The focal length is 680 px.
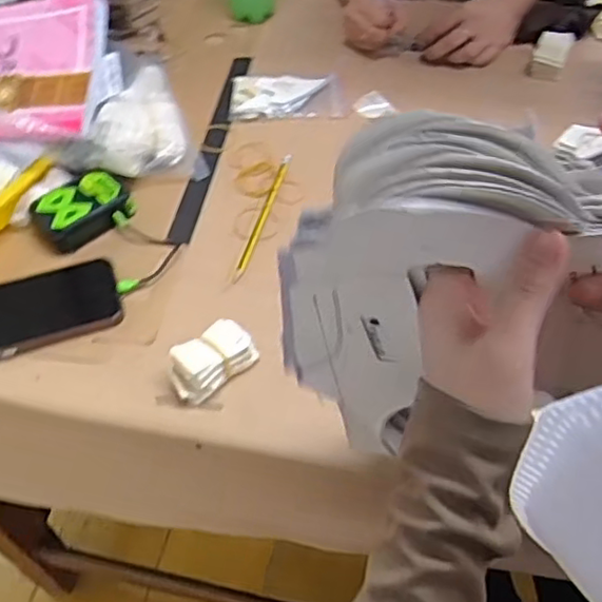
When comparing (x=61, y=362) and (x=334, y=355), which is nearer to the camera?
(x=334, y=355)

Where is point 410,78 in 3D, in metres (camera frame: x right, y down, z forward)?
(0.128, -0.259, 0.792)

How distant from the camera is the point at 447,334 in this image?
0.992ft

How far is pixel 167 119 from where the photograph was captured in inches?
27.77

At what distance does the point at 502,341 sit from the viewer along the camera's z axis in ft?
0.91

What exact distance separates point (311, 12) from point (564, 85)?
0.34m

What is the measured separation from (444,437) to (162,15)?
739 millimetres

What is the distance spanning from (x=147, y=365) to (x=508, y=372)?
0.36 m

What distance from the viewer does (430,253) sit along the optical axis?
30.5 centimetres

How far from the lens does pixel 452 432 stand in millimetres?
290

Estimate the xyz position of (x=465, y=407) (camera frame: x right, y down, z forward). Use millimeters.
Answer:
(70, 45, 286)

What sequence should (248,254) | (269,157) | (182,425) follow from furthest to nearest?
1. (269,157)
2. (248,254)
3. (182,425)

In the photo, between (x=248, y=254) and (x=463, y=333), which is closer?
(x=463, y=333)

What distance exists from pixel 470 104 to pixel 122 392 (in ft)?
1.64

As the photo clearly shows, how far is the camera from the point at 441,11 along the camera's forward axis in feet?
2.81

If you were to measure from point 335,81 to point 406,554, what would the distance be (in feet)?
2.00

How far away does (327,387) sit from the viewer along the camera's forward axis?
417 millimetres

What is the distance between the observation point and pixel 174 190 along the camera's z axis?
697mm

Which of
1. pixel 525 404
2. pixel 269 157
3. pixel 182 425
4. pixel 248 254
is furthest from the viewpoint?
pixel 269 157

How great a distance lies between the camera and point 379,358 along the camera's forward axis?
373 millimetres

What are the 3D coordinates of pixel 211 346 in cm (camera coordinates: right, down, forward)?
(-7.2, 3.7, 54.9)

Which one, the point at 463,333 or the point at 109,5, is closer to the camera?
the point at 463,333

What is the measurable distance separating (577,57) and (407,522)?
705 mm
